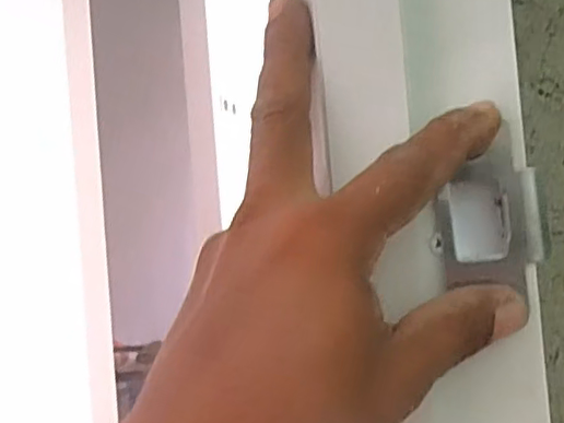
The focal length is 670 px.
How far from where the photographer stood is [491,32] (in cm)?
23.5

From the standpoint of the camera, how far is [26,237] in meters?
2.281

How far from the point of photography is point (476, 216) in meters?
0.237

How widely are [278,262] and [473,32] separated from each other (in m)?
0.118

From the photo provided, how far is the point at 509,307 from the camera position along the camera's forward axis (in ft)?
0.732

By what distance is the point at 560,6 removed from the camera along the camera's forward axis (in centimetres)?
26.7

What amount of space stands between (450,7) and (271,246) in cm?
11.5

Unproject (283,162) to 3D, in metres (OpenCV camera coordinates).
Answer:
(0.001, -0.016, 0.216)

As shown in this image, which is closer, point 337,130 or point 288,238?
point 288,238

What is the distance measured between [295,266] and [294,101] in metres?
0.069

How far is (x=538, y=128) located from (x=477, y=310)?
9.7cm

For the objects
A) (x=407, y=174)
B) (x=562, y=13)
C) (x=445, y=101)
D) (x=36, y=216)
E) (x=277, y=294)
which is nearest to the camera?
(x=277, y=294)

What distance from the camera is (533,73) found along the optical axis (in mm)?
270

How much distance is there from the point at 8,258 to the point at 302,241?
2.305m

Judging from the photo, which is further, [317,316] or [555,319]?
[555,319]

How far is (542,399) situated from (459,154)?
95 millimetres

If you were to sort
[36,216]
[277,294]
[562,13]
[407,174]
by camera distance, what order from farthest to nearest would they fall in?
[36,216] → [562,13] → [407,174] → [277,294]

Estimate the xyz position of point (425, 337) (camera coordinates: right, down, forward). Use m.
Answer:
(0.044, 0.038, 0.202)

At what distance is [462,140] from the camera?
213mm

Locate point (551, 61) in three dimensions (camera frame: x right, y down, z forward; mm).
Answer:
(112, -62, 269)

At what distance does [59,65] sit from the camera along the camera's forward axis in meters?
1.783

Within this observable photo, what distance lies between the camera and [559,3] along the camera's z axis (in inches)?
10.53
